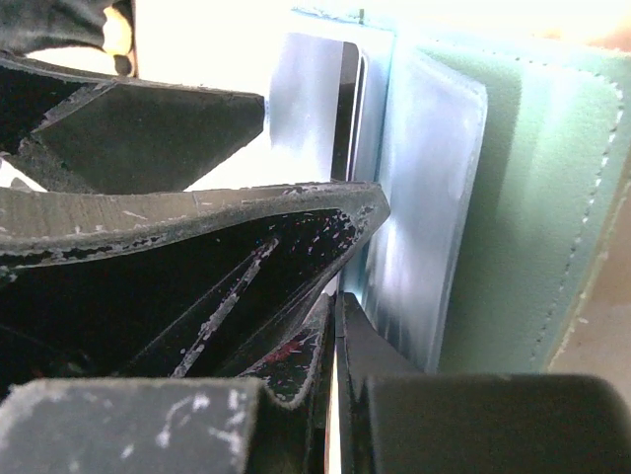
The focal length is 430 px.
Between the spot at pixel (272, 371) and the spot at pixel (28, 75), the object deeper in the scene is the spot at pixel (28, 75).
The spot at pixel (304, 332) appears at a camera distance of 10.4 cm.
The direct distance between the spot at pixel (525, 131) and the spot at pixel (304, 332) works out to 6.6 cm.
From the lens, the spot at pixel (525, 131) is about 7.9 cm away.
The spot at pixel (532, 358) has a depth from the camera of 8.4 cm.
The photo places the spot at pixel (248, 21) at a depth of 20.4 cm.
